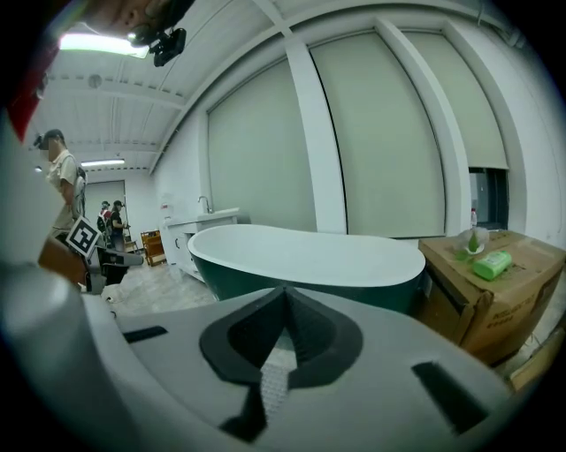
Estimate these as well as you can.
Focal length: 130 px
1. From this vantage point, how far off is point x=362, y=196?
92.1 centimetres.
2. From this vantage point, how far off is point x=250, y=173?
140.1 centimetres.
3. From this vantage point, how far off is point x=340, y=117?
87.1 centimetres.
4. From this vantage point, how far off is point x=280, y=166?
120.6 centimetres.
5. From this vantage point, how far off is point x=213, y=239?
90.5 centimetres.
